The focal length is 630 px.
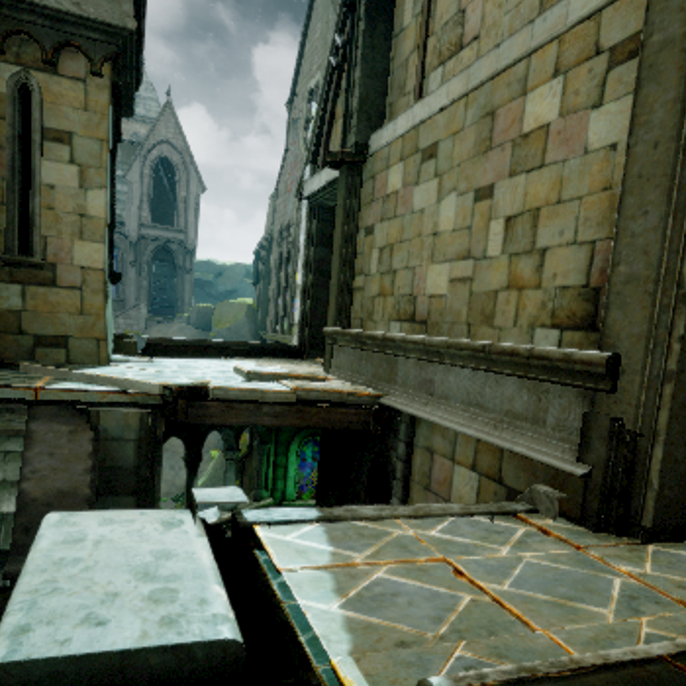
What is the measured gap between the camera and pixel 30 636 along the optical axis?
2.40 meters

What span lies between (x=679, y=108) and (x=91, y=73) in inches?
291

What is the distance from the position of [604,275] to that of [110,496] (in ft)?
19.2

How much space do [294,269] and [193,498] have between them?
116 ft

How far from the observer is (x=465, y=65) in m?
8.89

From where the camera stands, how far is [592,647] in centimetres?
256

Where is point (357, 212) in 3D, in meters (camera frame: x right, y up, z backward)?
(0.34, 2.24, -11.70)

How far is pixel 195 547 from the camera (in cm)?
347

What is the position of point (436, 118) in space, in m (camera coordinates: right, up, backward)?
(1.32, 2.96, -8.91)

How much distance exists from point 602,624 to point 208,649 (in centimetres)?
186

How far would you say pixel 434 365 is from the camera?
7650 millimetres

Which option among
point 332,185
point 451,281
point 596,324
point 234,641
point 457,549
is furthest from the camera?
point 332,185

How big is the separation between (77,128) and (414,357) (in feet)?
17.2

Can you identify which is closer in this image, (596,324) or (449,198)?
(596,324)

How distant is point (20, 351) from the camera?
29.0 ft

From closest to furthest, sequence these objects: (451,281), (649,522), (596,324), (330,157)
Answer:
(649,522) < (596,324) < (451,281) < (330,157)

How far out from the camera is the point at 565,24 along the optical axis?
6336mm

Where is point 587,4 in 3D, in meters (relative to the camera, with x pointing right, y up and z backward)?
(2.29, 3.06, -6.04)

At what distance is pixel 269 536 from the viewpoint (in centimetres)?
393

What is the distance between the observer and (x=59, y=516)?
3898 millimetres

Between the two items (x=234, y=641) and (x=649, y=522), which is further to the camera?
(x=649, y=522)

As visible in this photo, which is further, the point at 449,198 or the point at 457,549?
the point at 449,198

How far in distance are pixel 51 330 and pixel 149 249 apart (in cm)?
4177
